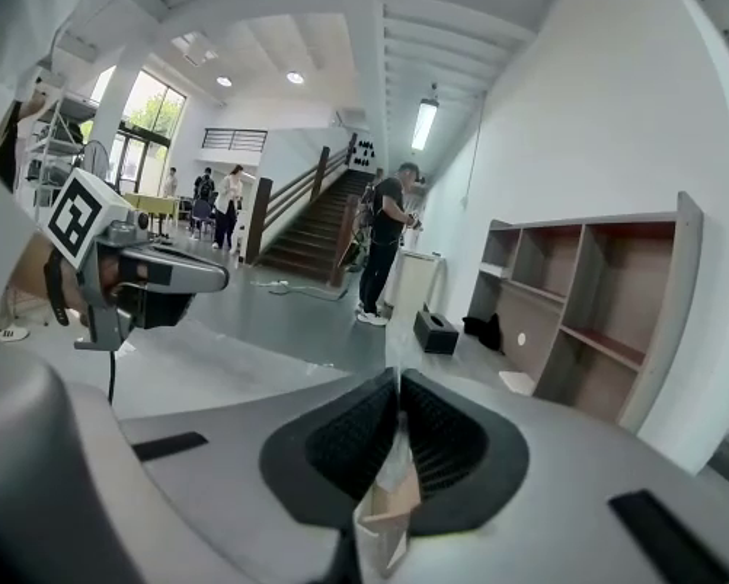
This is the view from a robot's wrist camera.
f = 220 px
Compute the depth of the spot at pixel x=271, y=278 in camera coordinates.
2.83 m.
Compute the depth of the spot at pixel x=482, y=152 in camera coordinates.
1.53 m.
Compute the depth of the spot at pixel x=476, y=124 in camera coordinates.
1.77 m.
